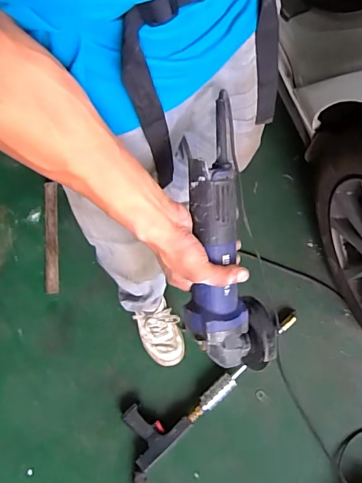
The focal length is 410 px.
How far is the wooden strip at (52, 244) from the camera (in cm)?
119.3
